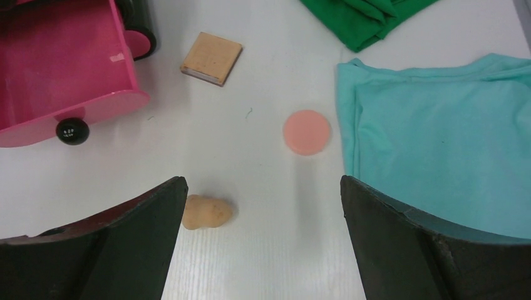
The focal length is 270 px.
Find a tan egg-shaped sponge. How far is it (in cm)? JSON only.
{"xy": [206, 212], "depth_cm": 29.0}
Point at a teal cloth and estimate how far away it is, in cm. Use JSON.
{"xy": [438, 137], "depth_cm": 30.5}
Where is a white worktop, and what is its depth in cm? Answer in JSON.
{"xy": [263, 81], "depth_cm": 36.7}
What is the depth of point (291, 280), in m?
0.292
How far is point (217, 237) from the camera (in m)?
0.313
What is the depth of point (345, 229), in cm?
30.2
